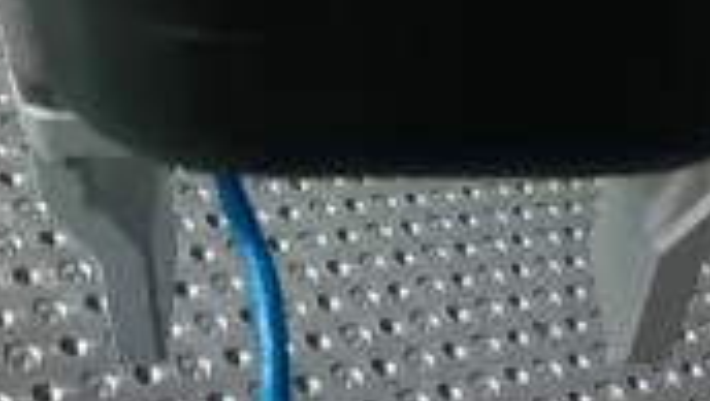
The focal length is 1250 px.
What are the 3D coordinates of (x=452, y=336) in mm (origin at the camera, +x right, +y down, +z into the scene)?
(29, 41, 378)

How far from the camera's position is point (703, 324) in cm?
44.0

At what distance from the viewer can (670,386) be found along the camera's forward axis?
397mm

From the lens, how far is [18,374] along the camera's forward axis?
0.30 metres

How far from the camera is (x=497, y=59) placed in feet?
0.30

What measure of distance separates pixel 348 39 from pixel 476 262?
33.4 cm

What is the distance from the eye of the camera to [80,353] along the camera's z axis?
1.043ft

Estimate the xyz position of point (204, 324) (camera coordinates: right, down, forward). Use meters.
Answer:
(-0.042, 0.034, 0.344)

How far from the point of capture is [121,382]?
1.017 feet

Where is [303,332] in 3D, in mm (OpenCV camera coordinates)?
(-15, 37, 353)

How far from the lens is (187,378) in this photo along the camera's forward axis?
32.1cm

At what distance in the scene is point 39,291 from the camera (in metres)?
0.33

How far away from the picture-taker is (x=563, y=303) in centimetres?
41.7
